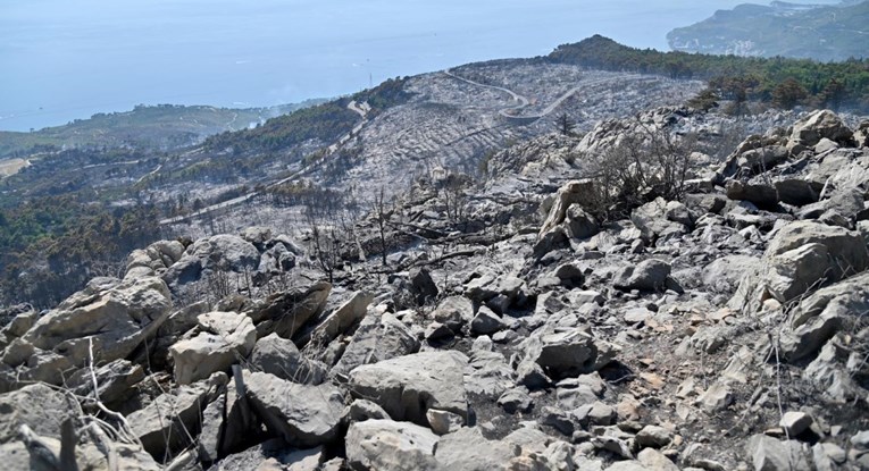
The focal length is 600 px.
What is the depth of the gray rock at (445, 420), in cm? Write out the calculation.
Endpoints: (425, 416), (464, 422)
Actual size ≈ 23.2 cm
Apparent size = √((464 − 425)² + (422 − 416)²) = 39 px
Depth = focal length × actual size ÷ apparent size = 600 × 23.2 ÷ 39 = 356.9 cm
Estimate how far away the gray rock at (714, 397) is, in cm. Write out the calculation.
Endpoints: (703, 410), (729, 385)
Actual size ≈ 22.0 cm
Apparent size = √((729 − 703)² + (410 − 385)²) = 36 px
Depth = focal length × actual size ÷ apparent size = 600 × 22.0 ÷ 36 = 366.7 cm
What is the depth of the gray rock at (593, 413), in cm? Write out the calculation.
Endpoints: (570, 414), (617, 413)
Actual size ≈ 29.3 cm
Apparent size = √((617 − 570)² + (414 − 413)²) = 47 px
Depth = focal length × actual size ÷ apparent size = 600 × 29.3 ÷ 47 = 374.0 cm
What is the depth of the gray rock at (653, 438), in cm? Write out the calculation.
Endpoints: (636, 434), (672, 438)
Actual size ≈ 21.0 cm
Apparent size = √((672 − 636)² + (438 − 434)²) = 36 px
Depth = focal length × actual size ÷ apparent size = 600 × 21.0 ÷ 36 = 350.0 cm
